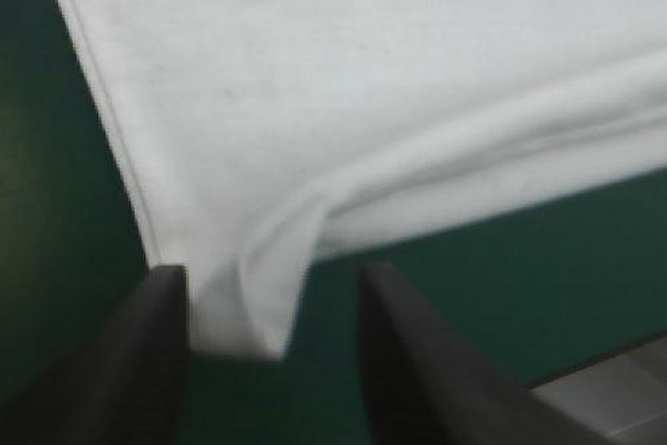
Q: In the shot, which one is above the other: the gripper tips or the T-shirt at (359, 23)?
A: The T-shirt at (359, 23).
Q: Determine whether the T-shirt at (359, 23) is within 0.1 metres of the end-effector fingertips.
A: Yes.
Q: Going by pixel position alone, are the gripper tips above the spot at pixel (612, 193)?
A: No.
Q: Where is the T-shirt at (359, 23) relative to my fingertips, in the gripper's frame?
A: 0.020 metres right; 0.041 metres up; 0.058 metres forward.
